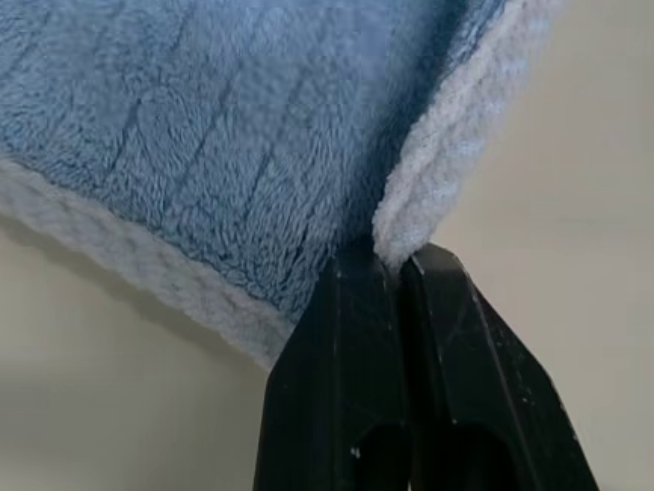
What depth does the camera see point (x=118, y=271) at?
0.104 meters

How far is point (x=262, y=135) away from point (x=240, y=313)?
0.030 meters

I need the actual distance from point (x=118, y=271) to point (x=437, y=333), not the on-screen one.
0.060 meters

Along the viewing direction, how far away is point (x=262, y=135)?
0.101 meters

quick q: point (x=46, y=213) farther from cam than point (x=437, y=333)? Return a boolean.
true

